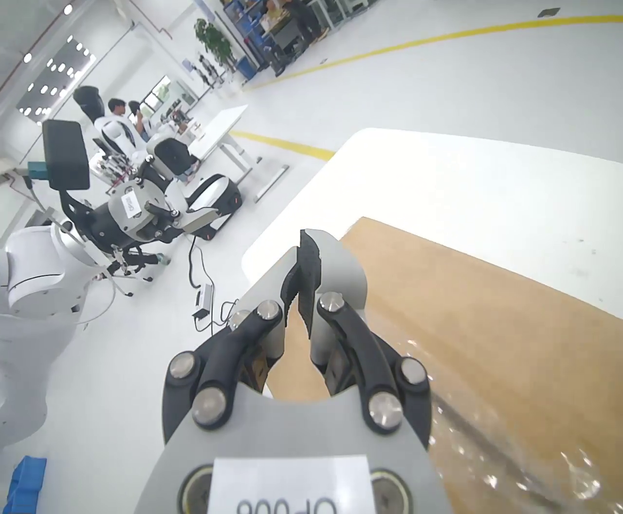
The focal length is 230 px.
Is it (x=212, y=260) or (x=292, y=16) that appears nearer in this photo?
(x=212, y=260)

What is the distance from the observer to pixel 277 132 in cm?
277.8

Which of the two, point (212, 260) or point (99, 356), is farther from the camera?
point (99, 356)

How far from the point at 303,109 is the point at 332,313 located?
120.46 inches

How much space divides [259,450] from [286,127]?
9.927 ft

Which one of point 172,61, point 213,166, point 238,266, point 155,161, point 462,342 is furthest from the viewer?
point 172,61

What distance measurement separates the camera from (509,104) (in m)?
1.118

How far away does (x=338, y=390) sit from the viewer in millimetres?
81

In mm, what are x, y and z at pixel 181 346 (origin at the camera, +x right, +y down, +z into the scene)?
(-896, 730, 1741)

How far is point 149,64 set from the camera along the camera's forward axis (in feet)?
15.520

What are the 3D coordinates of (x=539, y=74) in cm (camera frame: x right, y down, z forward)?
(129.0, -94.2, 108.6)

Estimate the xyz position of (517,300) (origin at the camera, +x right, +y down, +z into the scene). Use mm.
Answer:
(167, 39, 168)

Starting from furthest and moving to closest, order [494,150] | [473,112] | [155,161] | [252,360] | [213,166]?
[213,166] > [473,112] > [494,150] > [155,161] > [252,360]

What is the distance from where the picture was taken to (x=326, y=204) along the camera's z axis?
64.1 centimetres

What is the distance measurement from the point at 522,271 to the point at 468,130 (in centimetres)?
127.2

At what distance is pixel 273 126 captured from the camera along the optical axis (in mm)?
2958

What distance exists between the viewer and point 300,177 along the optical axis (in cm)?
195.3

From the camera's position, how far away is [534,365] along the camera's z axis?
5.58 inches

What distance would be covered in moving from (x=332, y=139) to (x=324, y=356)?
2.113 metres

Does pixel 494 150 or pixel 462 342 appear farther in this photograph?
pixel 494 150

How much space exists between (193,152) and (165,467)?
95.20 inches

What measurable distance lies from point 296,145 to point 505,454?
2468mm

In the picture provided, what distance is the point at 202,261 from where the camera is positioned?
221.3 cm
